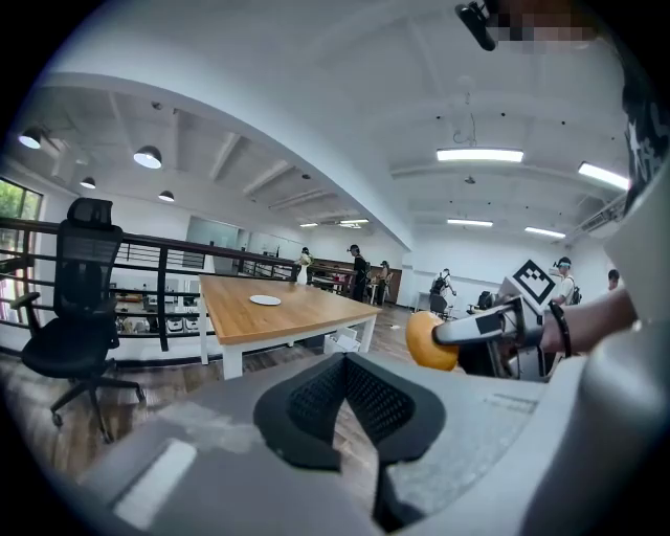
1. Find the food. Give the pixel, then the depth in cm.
(423, 342), 17 centimeters
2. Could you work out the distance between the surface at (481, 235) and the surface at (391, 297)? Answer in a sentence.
The surface at (481, 235) and the surface at (391, 297) sit about 403 centimeters from each other.
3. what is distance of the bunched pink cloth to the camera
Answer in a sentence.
I can't spot any bunched pink cloth.
